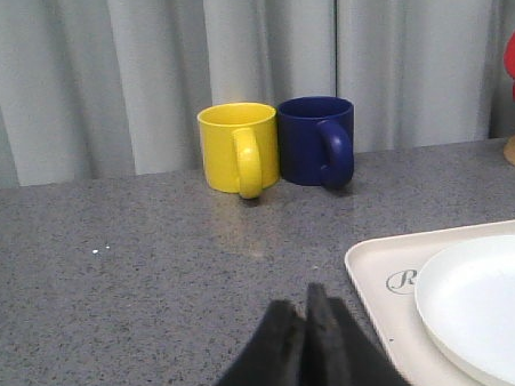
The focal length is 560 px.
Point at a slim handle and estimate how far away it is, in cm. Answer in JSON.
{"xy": [246, 142], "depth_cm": 58.1}
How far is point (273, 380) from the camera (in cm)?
8.2
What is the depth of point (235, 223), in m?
0.565
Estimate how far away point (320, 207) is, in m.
0.590
